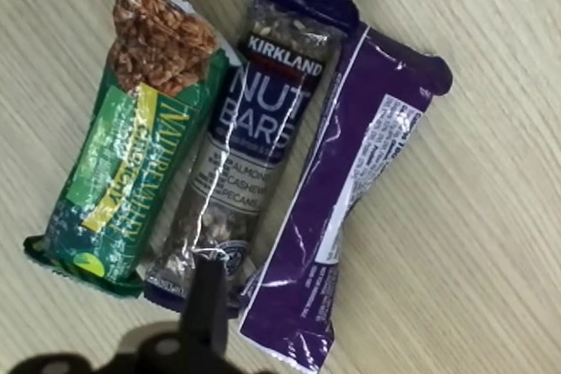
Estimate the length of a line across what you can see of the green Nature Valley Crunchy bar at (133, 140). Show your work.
Physical size ≈ 12.2 cm
Edges: (79, 279), (186, 4)
Size in pixels = √((186 − 79)² + (279 − 4)²) = 295 px
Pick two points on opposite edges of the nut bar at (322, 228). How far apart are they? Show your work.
Physical size ≈ 13.9 cm
Edges: (266, 351), (406, 46)
Size in pixels = √((406 − 266)² + (351 − 46)²) = 336 px
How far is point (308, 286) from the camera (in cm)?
26.1
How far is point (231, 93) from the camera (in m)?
0.243
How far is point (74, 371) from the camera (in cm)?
10.8
